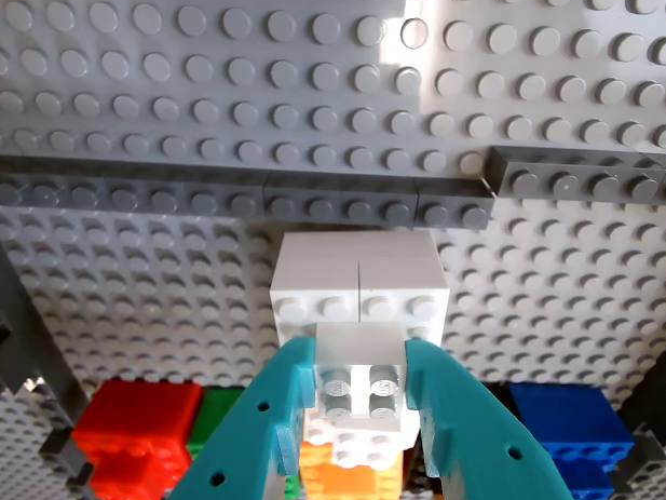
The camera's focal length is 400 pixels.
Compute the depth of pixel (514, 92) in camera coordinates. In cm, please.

The camera is 8.1 cm from pixel (514, 92).

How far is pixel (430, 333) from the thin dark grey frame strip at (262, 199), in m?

Close to 0.042 m.

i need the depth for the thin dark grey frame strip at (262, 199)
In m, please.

That's 0.081 m.

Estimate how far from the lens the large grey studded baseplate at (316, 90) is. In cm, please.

That's 8.0 cm.

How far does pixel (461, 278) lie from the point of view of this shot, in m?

The camera is 0.104 m from pixel (461, 278).

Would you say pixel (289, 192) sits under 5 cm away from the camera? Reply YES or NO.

NO

